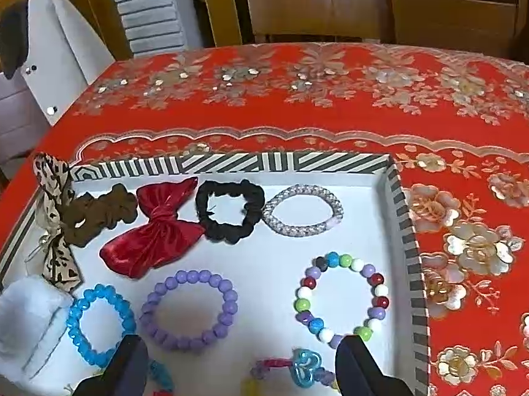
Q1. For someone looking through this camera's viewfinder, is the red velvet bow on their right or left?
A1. left

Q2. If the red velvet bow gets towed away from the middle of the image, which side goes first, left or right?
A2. left

